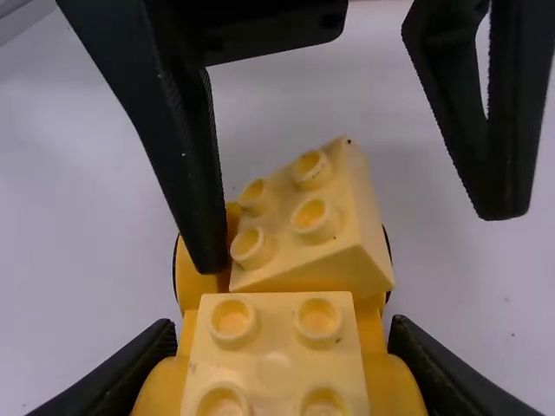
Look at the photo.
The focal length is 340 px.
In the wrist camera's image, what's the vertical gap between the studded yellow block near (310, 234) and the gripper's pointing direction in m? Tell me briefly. A correction of 0.038 m up.
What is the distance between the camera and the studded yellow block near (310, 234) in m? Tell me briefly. It's roughly 0.069 m from the lens.
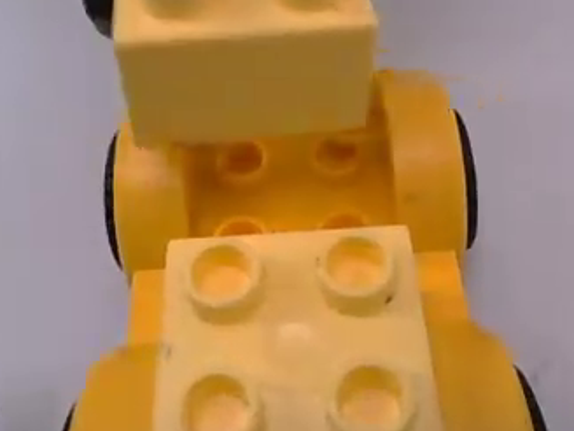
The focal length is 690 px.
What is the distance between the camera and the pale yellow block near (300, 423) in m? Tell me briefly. It's roughly 0.073 m from the lens.
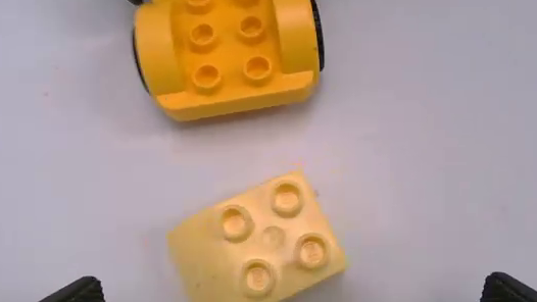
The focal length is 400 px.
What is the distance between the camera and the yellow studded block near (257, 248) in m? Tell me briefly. It's roughly 0.112 m from the lens.
